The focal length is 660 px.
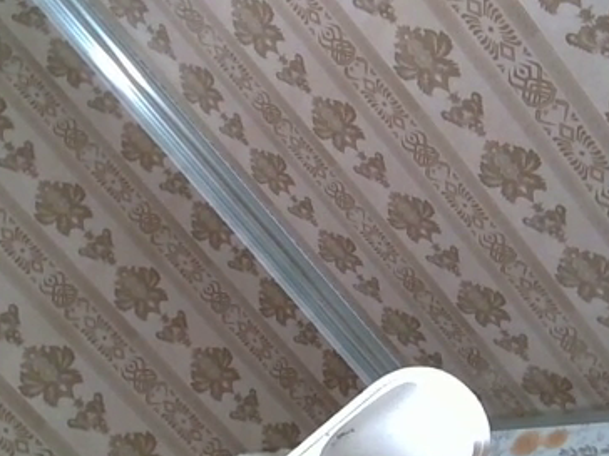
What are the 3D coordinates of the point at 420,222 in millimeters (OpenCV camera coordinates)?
(131, -5, 740)

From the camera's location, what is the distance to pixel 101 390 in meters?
0.73

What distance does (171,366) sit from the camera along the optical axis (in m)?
0.78

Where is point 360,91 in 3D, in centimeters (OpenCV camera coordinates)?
(5.8, -14.1, 67.7)

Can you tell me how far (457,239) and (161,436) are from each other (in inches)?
15.98

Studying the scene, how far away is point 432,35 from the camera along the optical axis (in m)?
0.59

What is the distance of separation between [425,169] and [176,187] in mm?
338

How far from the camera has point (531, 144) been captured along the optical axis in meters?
0.60

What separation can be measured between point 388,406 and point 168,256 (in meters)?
0.74

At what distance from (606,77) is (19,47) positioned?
65.5cm

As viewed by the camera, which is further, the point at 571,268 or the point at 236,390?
the point at 236,390

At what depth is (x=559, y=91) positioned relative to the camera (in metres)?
0.56

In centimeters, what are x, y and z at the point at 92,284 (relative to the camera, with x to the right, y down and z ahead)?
(-24.6, 6.6, 75.7)

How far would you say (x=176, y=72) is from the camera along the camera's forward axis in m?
0.82

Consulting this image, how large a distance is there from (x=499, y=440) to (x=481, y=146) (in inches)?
15.15

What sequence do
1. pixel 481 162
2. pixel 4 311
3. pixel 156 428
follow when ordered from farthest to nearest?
pixel 156 428 > pixel 4 311 > pixel 481 162

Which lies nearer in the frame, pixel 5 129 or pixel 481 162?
pixel 481 162

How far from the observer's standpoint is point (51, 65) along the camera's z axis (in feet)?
2.66

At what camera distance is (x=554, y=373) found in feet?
2.50

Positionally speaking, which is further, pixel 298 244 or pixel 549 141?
pixel 298 244

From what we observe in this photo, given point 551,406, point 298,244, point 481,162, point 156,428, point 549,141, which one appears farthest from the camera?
point 298,244

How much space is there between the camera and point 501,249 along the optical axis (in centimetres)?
69.7

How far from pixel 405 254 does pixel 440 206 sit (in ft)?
0.33
